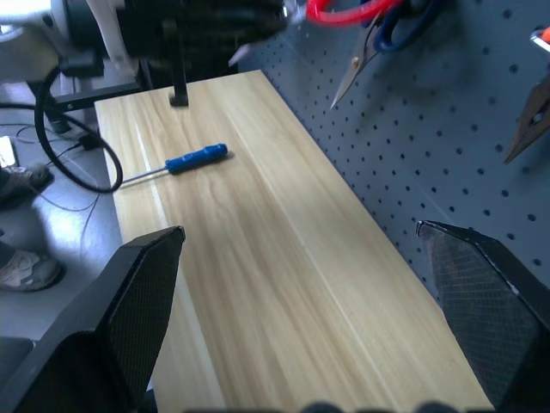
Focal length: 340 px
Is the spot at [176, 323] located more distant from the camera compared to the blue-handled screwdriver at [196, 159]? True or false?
false
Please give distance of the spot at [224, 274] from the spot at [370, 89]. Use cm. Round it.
roughly 25 cm
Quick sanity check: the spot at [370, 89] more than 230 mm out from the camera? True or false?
true
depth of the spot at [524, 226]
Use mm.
roughly 247 mm
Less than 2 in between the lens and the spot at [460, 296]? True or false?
false
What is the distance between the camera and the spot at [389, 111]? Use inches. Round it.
roughly 13 in
